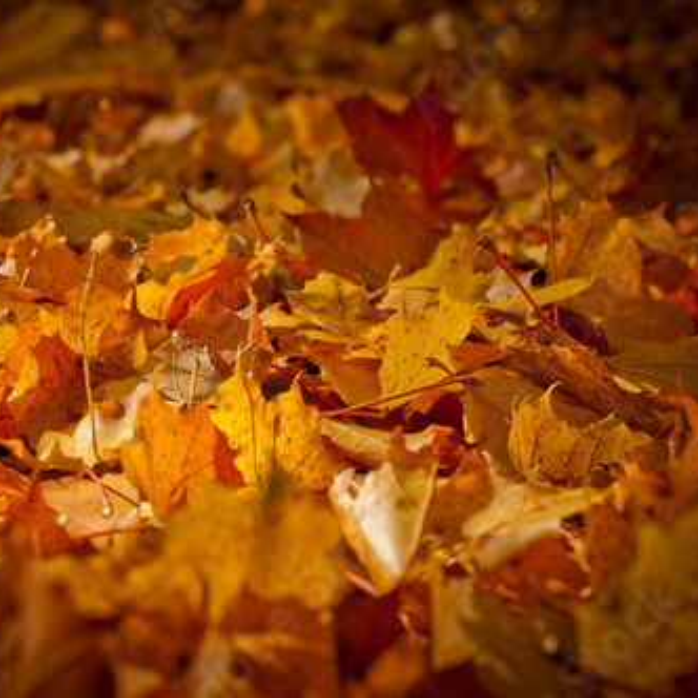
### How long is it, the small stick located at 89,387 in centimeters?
12.0 cm end to end.

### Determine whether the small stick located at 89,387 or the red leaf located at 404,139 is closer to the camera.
That would be the small stick.

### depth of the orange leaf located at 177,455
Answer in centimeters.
I'd estimate 59.3 cm.

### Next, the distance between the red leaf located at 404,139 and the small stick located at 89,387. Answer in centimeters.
Somewhere around 54.2 cm.

